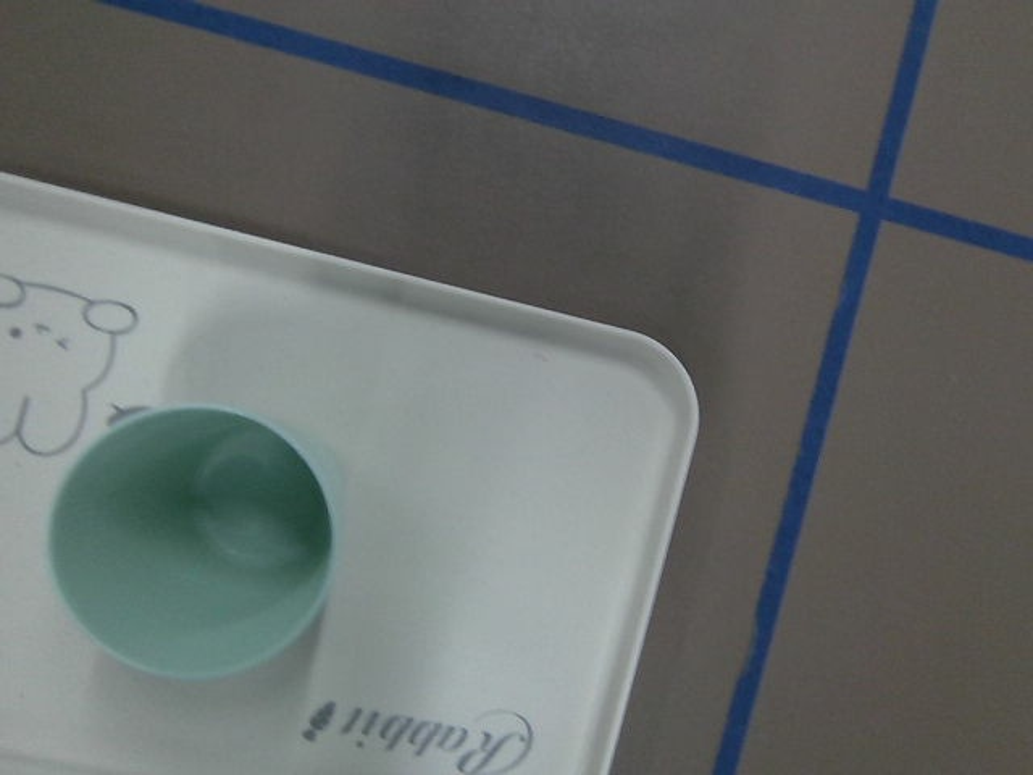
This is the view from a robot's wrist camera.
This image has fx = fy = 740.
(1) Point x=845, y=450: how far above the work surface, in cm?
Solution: 0 cm
